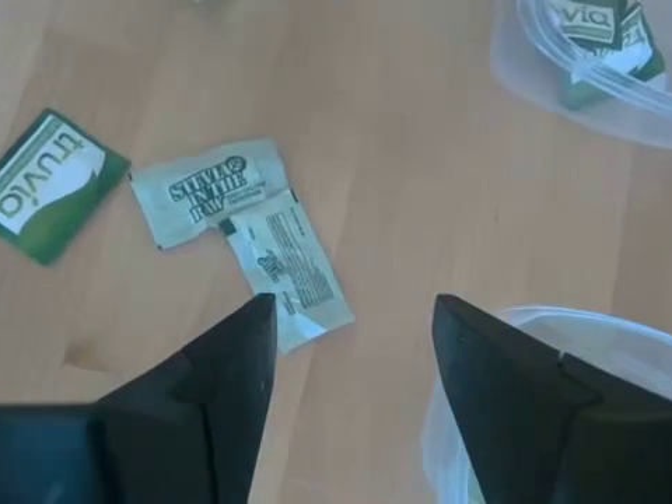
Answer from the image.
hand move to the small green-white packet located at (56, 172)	Left 0.112m, up 0.021m, forward 0.084m.
